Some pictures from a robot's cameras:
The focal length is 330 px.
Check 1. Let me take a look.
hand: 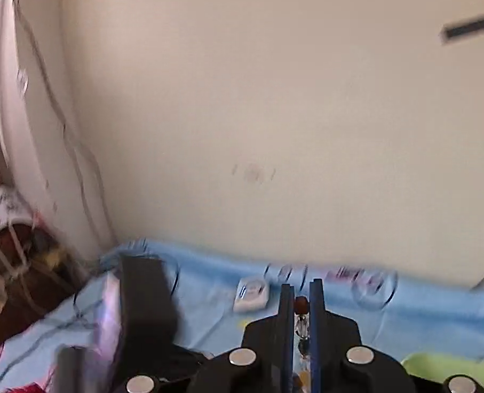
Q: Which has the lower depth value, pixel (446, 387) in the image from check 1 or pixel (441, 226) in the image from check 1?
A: pixel (446, 387) in the image from check 1
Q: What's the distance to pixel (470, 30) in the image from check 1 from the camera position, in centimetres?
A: 27.6
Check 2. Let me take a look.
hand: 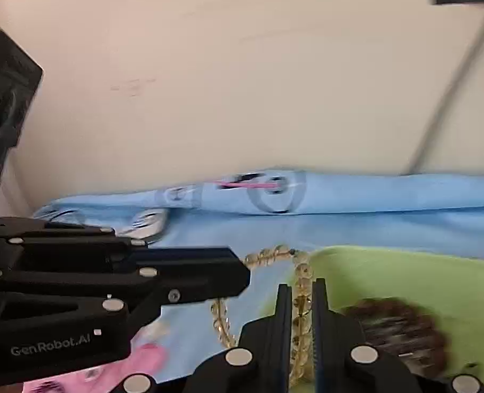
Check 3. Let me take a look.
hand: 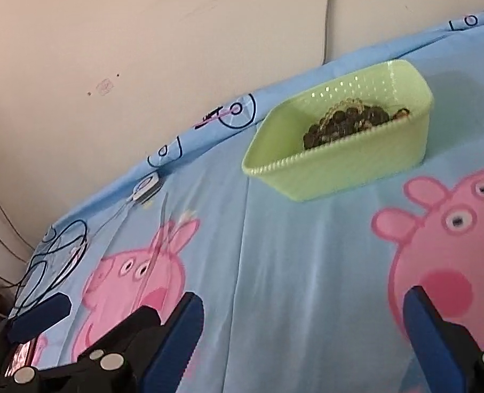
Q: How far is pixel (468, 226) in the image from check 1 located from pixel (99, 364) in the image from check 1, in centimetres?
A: 44.1
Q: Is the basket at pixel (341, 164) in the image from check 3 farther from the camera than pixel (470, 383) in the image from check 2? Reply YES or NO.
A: YES.
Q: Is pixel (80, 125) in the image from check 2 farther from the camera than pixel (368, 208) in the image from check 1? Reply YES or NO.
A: YES.
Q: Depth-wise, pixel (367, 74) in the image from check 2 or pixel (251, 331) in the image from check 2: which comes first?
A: pixel (251, 331) in the image from check 2
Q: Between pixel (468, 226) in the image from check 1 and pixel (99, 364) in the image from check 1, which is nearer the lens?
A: pixel (99, 364) in the image from check 1
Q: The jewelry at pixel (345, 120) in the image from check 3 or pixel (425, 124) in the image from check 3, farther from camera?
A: jewelry at pixel (345, 120) in the image from check 3
